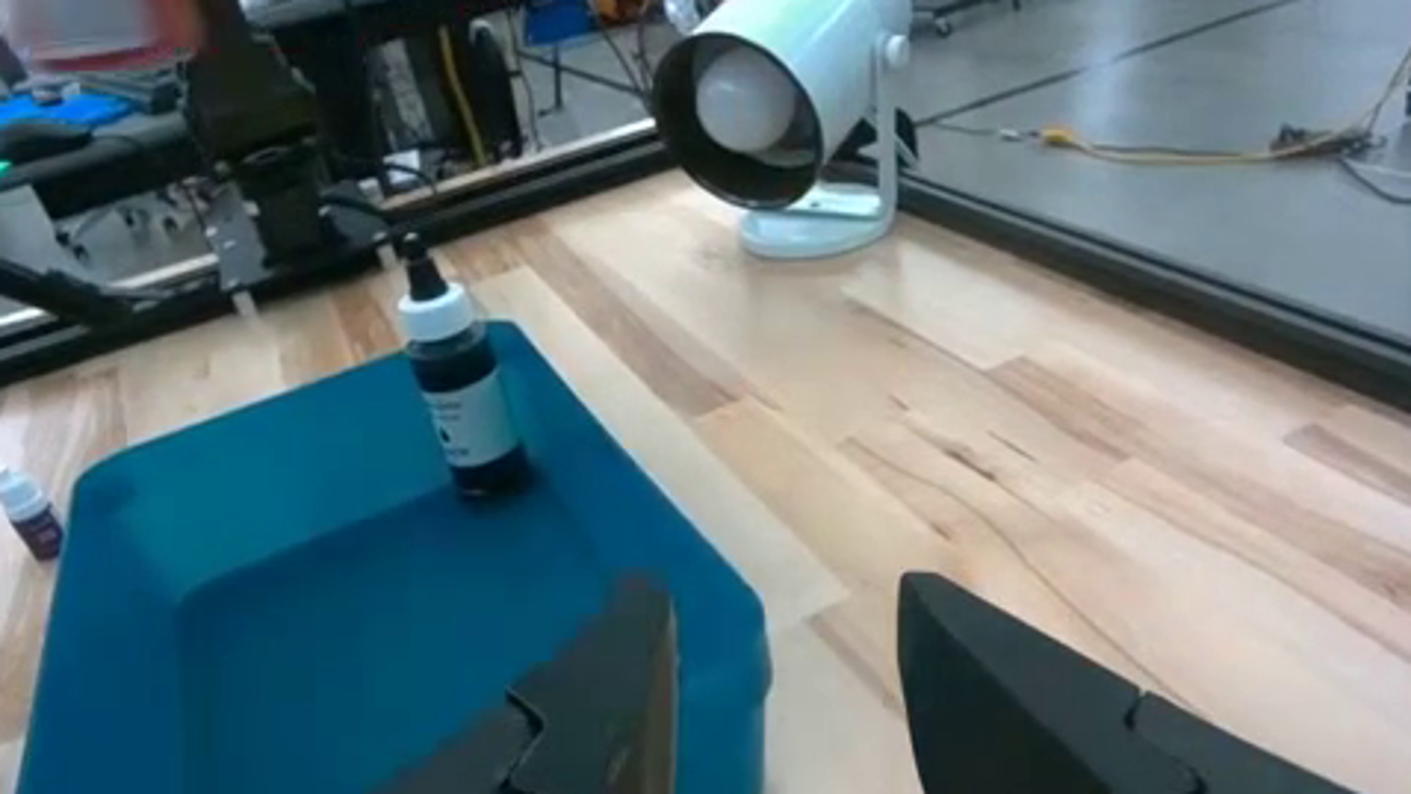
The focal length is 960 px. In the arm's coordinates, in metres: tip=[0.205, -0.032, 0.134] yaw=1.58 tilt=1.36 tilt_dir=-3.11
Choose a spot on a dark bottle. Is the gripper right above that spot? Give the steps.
Dark bottle: at (453, 391)
Where the gripper would land: below the picture
Gap right in the picture ≈ -0.127 m
Gap up in the picture ≈ 0.263 m
Picture right, in the arm's axes = (cos(yaw), sin(yaw)) = (cos(1.58), sin(1.58)) = (-0.009, 1.000)
Picture up, in the arm's axes = (-sin(yaw), cos(yaw)) = (-1.000, -0.009)
Move = gap right · picture right + gap up · picture up = -0.127 · (-0.009, 1.000) + 0.263 · (-1.000, -0.009) = (-0.262, -0.129) m
New position = tip + move = (0.205, -0.032) + (-0.262, -0.129) = (-0.057, -0.161) m
Distance to move = √((-0.262)² + (-0.129)²) = 0.292 m
Lined up (within 0.02 m)? 0.292 ≥ 0.02, so no
